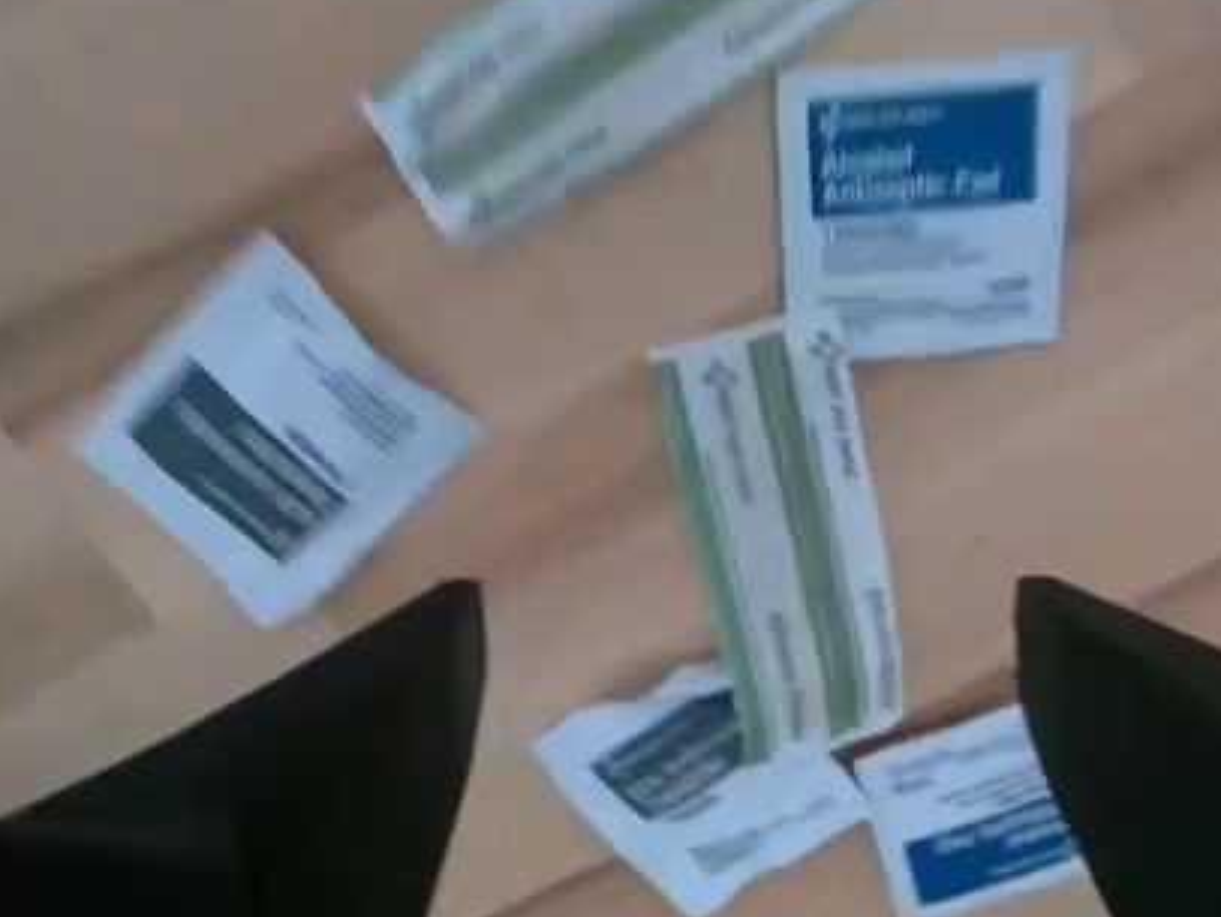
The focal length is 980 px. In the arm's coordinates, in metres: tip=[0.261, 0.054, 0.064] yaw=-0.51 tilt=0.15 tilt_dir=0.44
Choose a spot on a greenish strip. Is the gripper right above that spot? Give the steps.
Greenish strip: at (786, 536)
Spot straight below the gripper: (691, 472)
Offset right in the image ≈ 0.018 m
Offset up in the image ≈ -0.013 m
Image right, in the arm's axes = (cos(yaw), sin(yaw)) = (cos(-0.51), sin(-0.51)) = (0.873, -0.488)
Image up, in the arm's axes = (-sin(yaw), cos(yaw)) = (0.488, 0.873)
Move = offset right × image right + offset up × image up = 0.018 × (0.873, -0.488) + (-0.013) × (0.488, 0.873) = (0.009, -0.020) m
Target = tip + move = (0.261, 0.054) + (0.009, -0.020) = (0.270, 0.034) m
Length of the move = √(0.009² + (-0.020)²) = 0.022 m
Lined up (within 0.02 m)? 0.022 ≥ 0.02, so no
